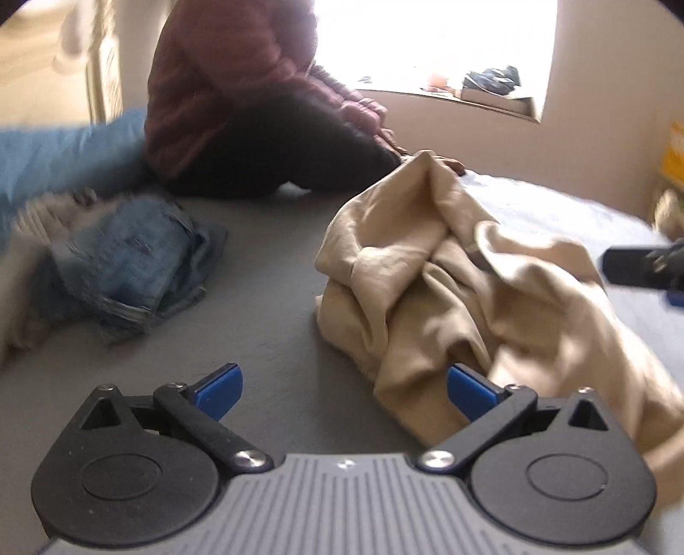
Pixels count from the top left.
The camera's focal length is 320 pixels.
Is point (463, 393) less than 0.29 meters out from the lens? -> yep
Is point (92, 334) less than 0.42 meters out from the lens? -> yep
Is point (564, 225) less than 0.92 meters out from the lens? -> yep
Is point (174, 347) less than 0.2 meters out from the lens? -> nope
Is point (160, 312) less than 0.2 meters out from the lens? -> nope
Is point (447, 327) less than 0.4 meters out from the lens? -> yep
